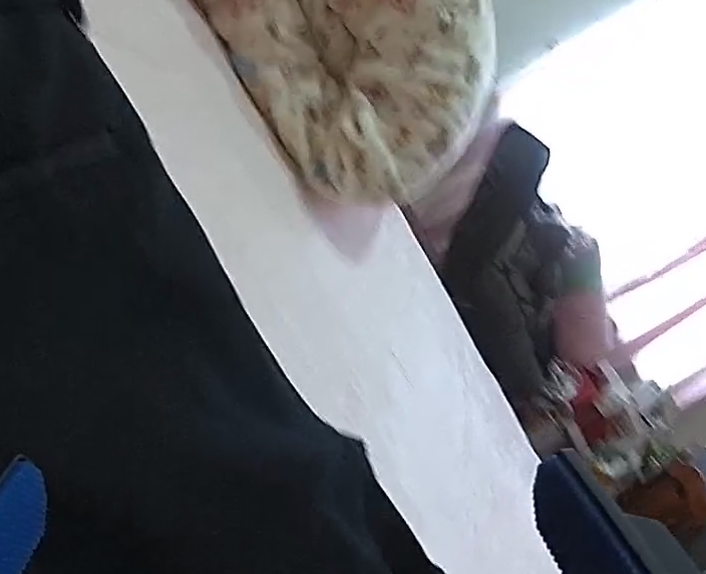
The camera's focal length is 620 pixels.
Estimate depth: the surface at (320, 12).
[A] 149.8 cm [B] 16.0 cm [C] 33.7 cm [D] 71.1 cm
D
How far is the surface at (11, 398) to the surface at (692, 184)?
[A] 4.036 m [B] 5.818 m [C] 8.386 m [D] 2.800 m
D
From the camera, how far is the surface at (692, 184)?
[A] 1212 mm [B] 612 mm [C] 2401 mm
C
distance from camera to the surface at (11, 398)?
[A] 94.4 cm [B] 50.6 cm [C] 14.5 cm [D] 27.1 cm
C
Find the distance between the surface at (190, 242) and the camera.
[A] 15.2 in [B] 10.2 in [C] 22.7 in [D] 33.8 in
B
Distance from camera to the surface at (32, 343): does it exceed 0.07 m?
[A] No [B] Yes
B
